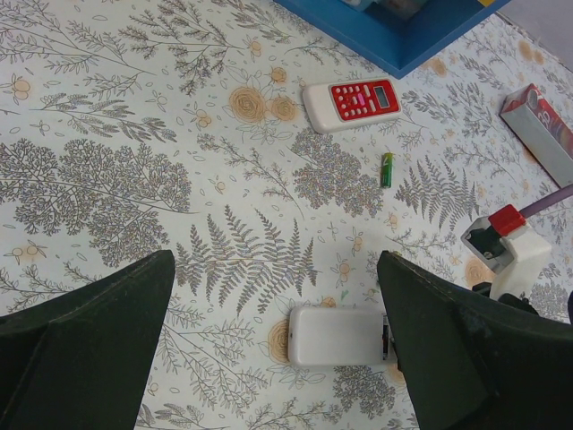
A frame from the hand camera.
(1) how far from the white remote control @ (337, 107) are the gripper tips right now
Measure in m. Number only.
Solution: 0.284
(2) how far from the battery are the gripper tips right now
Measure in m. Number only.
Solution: 0.315
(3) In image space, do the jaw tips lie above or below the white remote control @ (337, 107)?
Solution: below
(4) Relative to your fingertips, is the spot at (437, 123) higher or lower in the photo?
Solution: higher
